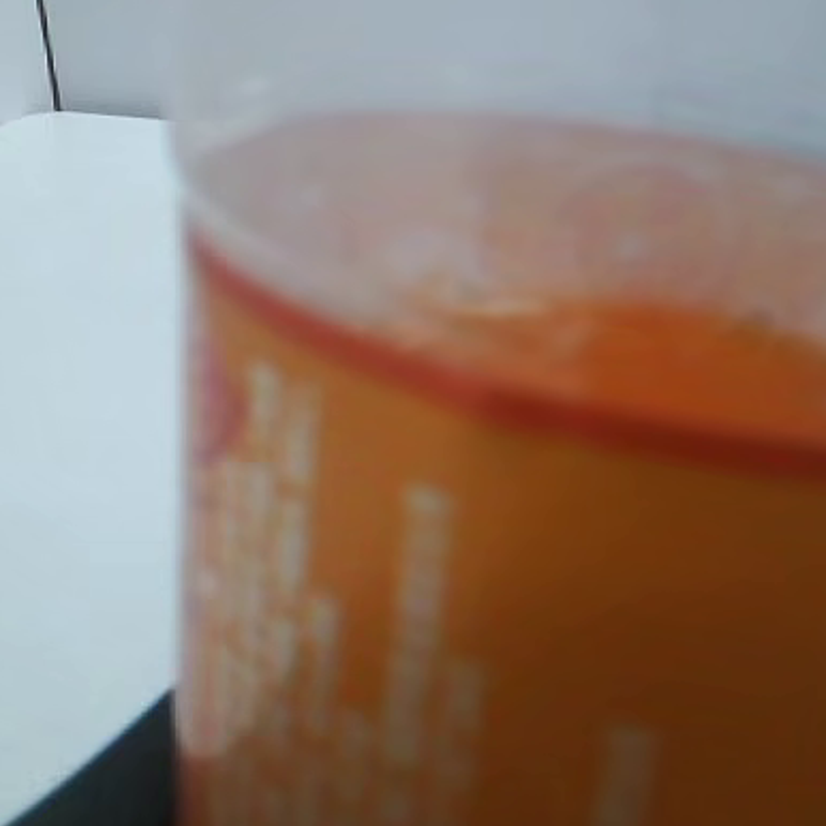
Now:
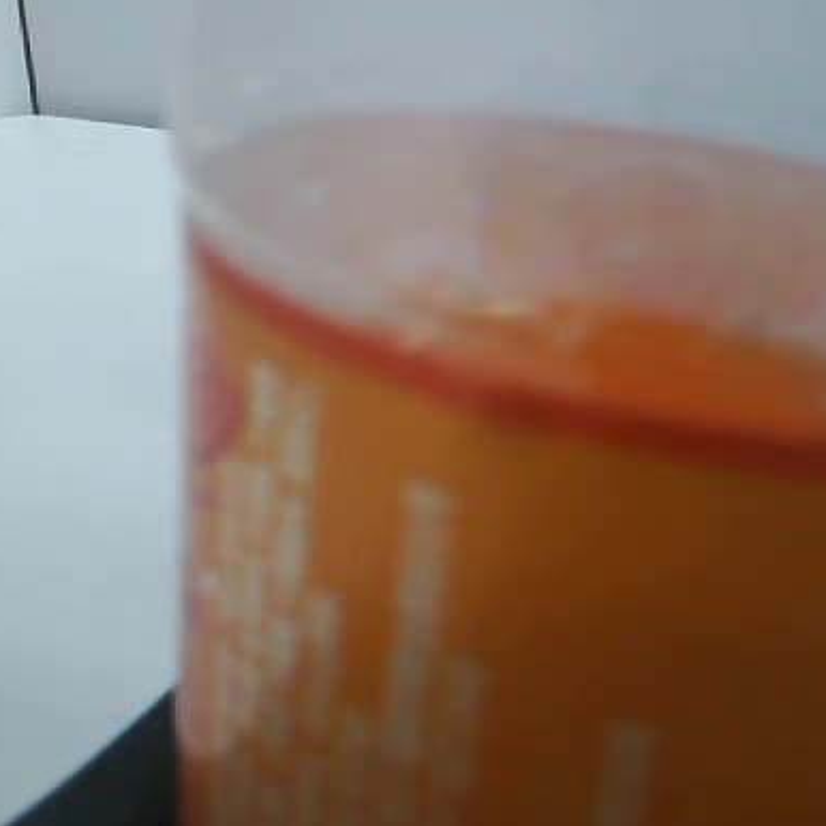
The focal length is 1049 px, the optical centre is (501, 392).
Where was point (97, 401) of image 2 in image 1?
[140, 382]
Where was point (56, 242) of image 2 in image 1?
[87, 233]
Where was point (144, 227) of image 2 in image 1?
[171, 217]
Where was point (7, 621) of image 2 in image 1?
[73, 585]
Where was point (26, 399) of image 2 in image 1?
[72, 381]
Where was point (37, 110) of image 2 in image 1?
[58, 106]
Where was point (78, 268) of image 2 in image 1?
[110, 257]
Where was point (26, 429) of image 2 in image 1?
[75, 409]
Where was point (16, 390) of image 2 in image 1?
[61, 373]
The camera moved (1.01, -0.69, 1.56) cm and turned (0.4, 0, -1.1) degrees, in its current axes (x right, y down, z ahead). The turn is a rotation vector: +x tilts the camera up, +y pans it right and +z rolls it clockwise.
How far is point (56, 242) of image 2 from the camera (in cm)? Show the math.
In image 1: (87, 233)
Lens distortion: small
Corrected for the turn = (87, 233) rotated by (-0.4, 0, 1.1) degrees = (90, 233)
Disparity in x = 90 − 56 = 34 px
Pixels from centre = 90 − 501 = -411 px
Depth = (focal length × move right − pixels from centre × move ahead) / disparity = (1049 × 1.01 − (-411) × 1.56) / 34 = (1059.49 − (-641.16)) / 34 = 1700.65 / 34 = 50.0 cm
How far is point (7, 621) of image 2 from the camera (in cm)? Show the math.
In image 1: (73, 585)
Lens distortion: small
Corrected for the turn = (73, 585) rotated by (-0.4, 0, 1.1) degrees = (69, 584)
Disparity in x = 69 − 7 = 62 px
Pixels from centre = 69 − 501 = -432 px
Depth = (focal length × move right − pixels from centre × move ahead) / disparity = (1049 × 1.01 − (-432) × 1.56) / 62 = (1059.49 − (-673.92)) / 62 = 1733.41 / 62 = 28.0 cm
